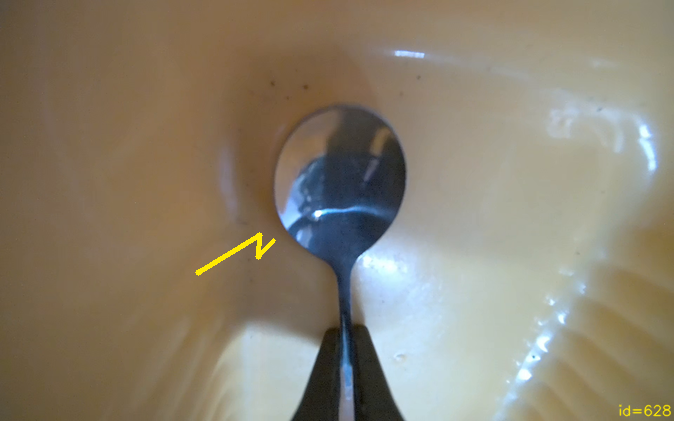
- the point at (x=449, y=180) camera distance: 0.069 metres.
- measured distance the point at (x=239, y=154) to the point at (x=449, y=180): 0.059 metres.
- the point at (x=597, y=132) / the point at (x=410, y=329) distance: 0.087 metres.
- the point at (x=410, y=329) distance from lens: 0.094 metres.
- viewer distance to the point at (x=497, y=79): 0.060 metres.
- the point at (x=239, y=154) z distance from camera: 0.061 metres.
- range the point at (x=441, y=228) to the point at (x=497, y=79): 0.041 metres.
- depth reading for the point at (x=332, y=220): 0.067 metres.
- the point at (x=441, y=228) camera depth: 0.076 metres.
